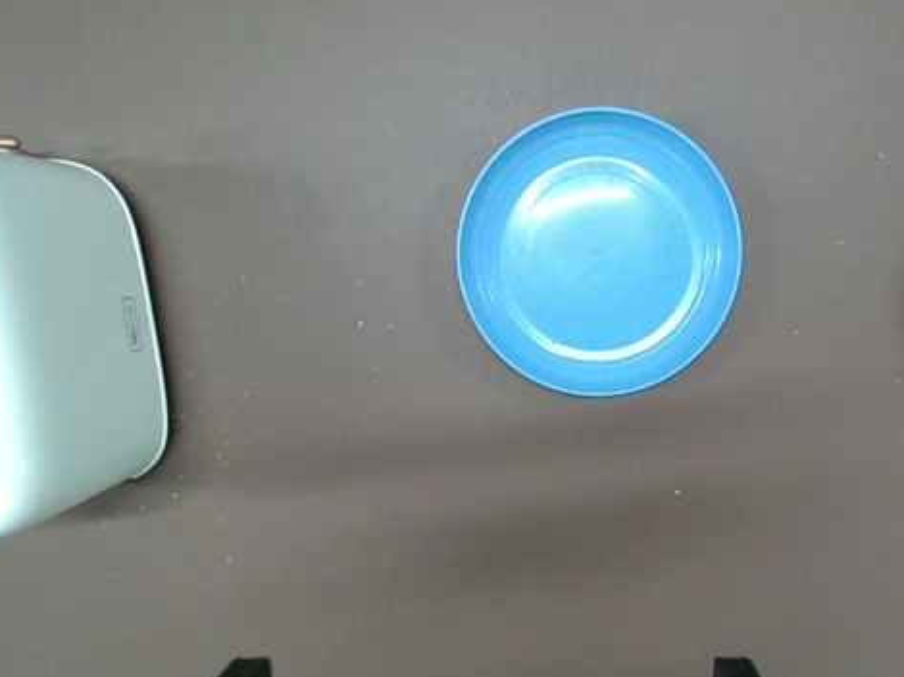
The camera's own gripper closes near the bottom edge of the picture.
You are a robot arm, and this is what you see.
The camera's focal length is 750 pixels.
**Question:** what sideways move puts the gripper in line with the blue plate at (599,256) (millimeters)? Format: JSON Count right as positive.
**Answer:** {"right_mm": 50}

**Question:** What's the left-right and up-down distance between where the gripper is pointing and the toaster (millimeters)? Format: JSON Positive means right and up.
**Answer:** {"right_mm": -270, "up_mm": 50}

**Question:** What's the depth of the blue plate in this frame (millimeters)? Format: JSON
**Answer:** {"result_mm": 534}

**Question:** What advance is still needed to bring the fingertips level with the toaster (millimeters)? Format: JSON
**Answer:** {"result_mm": 255}

